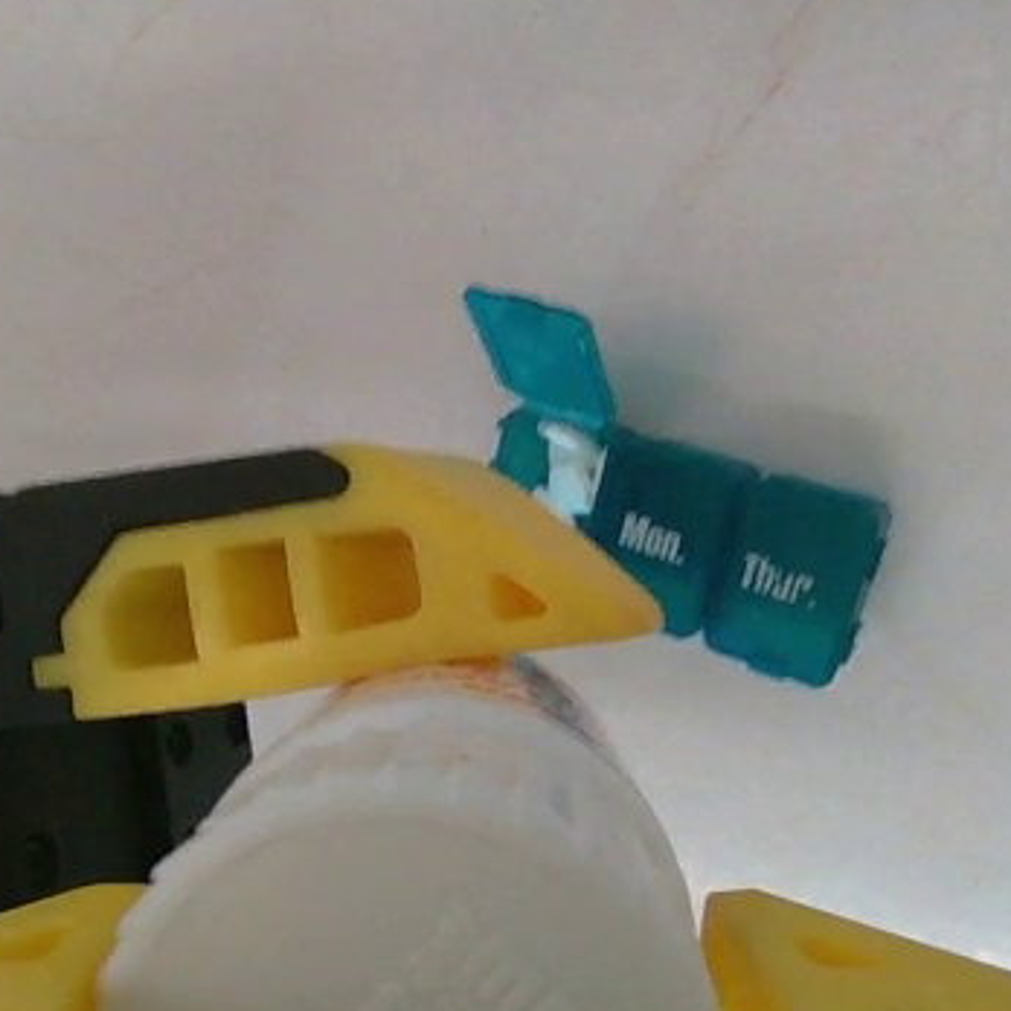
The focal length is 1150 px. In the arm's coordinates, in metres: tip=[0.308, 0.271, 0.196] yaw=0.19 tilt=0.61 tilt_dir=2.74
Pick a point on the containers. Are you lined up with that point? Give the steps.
Containers: at (727, 553)
Spot straight below the gripper: (431, 945)
Offset right in the image ~ -0.019 m, after correcting for the viewing angle (in raw pixels, the point is right of the landing spot)
Offset up in the image ~ 0.011 m
Image right, in the arm's axes = (cos(yaw), sin(yaw)) = (cos(0.19), sin(0.19)) = (0.982, 0.189)
Image up, in the arm's axes = (-sin(yaw), cos(yaw)) = (-0.189, 0.982)
Move = offset right * image right + offset up * image up = -0.019 * (0.982, 0.189) + 0.011 * (-0.189, 0.982) = (-0.021, 0.007) m
Goal = tip + move = (0.308, 0.271) + (-0.021, 0.007) = (0.287, 0.278) m
Length of the move = sqrt((-0.021)**2 + 0.007**2) = 0.022 m
Lined up (within 0.02 m)? 0.022 >= 0.02, so no
